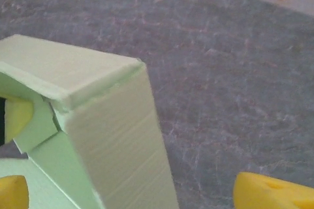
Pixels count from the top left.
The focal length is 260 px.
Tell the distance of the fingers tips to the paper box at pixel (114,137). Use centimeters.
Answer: 2.0 cm.
